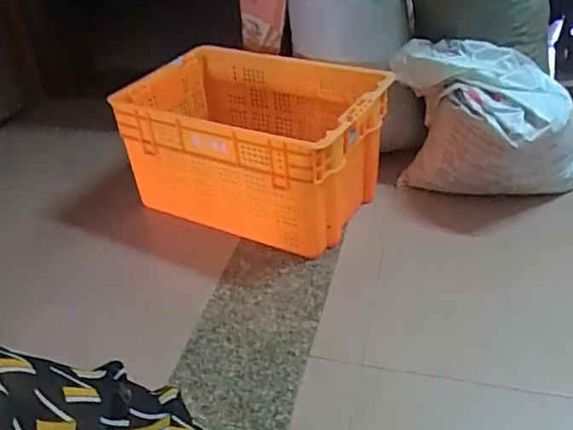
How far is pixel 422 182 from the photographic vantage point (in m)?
1.648

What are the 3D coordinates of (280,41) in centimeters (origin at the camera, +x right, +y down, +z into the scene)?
(-1.9, -50.6, 173.7)

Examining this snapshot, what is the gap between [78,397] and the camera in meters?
0.307

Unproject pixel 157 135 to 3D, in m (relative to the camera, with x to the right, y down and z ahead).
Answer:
(-0.318, -0.196, 1.465)

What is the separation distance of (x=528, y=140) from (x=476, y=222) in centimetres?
31.9

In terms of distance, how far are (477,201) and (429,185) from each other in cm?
13.6

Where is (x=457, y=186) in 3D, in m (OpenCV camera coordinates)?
(0.456, -0.076, 1.589)

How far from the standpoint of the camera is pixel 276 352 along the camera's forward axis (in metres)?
1.180

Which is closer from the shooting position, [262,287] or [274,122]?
[262,287]

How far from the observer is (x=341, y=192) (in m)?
1.387

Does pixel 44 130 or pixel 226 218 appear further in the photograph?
pixel 44 130

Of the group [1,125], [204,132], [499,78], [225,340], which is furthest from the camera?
[1,125]

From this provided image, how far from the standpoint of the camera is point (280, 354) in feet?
3.843

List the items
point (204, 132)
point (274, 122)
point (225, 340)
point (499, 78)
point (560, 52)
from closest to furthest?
point (225, 340), point (204, 132), point (499, 78), point (274, 122), point (560, 52)

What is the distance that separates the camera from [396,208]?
1702mm

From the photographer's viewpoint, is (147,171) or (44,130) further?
(44,130)

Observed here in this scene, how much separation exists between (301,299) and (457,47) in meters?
0.822

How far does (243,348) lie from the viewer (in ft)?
3.965

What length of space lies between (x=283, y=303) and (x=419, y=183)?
0.589 m

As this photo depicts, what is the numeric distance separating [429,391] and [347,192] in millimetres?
518

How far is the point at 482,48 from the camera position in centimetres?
157.3

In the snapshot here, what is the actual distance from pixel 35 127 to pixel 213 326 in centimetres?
136.9

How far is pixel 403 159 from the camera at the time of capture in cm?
183.3
